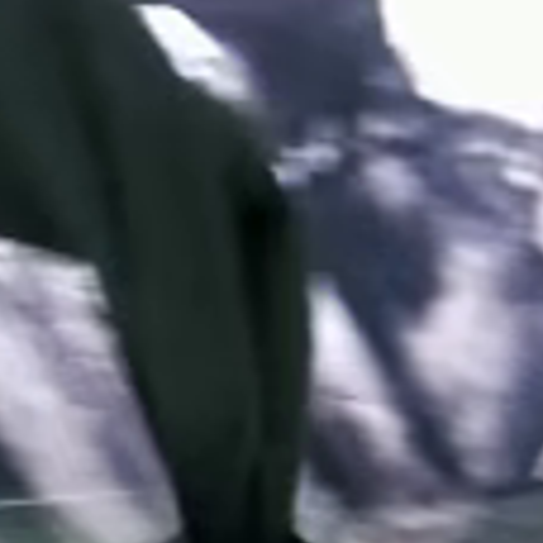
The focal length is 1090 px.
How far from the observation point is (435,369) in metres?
0.246

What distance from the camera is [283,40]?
0.683ft

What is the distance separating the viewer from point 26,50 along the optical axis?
0.198 m

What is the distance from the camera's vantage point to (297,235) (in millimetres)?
226

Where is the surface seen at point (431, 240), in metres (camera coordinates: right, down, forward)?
(0.033, -0.006, 0.232)

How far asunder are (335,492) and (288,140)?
8.8 centimetres

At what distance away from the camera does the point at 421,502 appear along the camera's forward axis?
262mm

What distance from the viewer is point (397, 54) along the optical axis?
21.4 cm

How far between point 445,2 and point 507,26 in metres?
0.014

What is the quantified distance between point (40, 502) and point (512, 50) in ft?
0.452

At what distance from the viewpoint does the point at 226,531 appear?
0.149 m

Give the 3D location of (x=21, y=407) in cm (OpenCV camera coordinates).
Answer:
(-5.3, 2.9, 23.0)

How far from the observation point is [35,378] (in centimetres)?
22.8

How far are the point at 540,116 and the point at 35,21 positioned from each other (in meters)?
0.100

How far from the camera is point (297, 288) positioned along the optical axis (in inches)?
9.04

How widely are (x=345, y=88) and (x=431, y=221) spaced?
35 millimetres

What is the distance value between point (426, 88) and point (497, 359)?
0.217ft

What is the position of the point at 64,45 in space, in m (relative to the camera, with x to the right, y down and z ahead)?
(-0.037, -0.040, 0.199)
